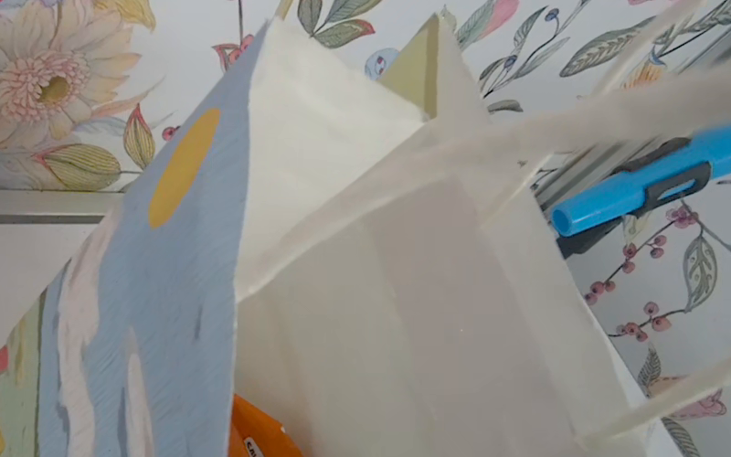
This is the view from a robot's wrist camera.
Tell me the distance from the viewpoint to the surface at x=187, y=95. [inches] I'd say 18.0 inches.
Is the surface at x=682, y=292 at less than 20 inches from the camera? True or false? false
Compute the depth of the surface at x=42, y=65 in camera coordinates. [inches] That's 14.6 inches.
What's the distance from my viewpoint to the surface at x=340, y=143? [inches] Maybe 6.9 inches.
If you measured straight from the surface at x=333, y=26 to the surface at x=682, y=292 with a ruler, what would you get? [inches] approx 20.2 inches
camera to the surface at x=591, y=297 distance pls
[inches] The surface at x=591, y=297 sits about 33.5 inches away.
Give me the depth of the surface at x=333, y=26. [inches] Its depth is about 19.3 inches.
From where this photo was taken, how far away is the surface at x=99, y=400? [inches] 5.2 inches, roughly.
